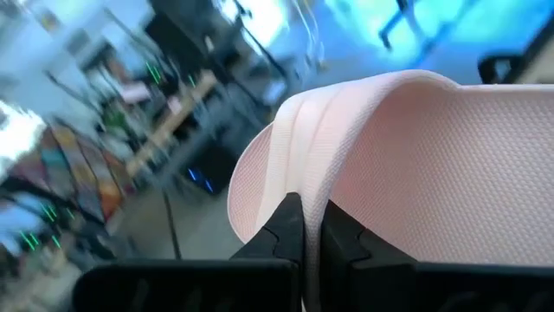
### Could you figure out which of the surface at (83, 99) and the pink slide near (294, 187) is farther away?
the surface at (83, 99)

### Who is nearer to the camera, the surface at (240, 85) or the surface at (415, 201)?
the surface at (415, 201)

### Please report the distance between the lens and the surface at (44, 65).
3.17 m

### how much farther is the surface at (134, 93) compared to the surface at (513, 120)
3.27 m

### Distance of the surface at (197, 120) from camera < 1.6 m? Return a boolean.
false

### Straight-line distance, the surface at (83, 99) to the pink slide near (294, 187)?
4.08 m

